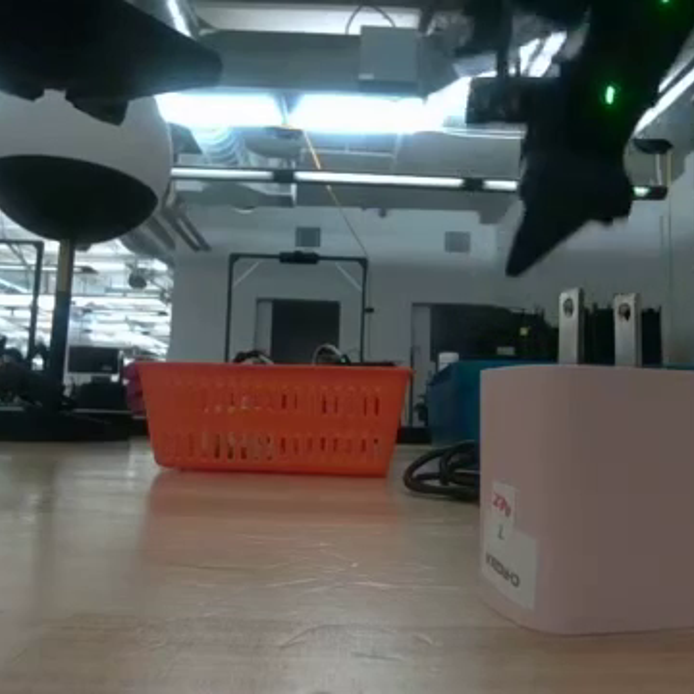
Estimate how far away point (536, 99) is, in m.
0.388
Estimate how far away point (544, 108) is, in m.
0.395
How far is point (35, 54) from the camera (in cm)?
25.2
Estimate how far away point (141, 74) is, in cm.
26.7
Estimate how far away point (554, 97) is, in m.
0.390
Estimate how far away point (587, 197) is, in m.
0.351
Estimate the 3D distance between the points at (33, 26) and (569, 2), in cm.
28.9
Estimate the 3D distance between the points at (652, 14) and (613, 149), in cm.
7.7
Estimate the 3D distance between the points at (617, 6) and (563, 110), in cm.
6.2
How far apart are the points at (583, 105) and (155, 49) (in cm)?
26.0
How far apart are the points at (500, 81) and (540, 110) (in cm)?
3.5
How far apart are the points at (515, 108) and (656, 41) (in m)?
0.085
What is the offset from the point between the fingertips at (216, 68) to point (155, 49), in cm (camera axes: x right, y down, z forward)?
-2.4, -0.4, -1.0
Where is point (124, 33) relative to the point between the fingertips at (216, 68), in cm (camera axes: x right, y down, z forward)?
-3.6, -0.9, -1.3
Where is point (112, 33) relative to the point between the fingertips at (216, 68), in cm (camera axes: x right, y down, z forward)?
-4.1, -0.9, -1.3
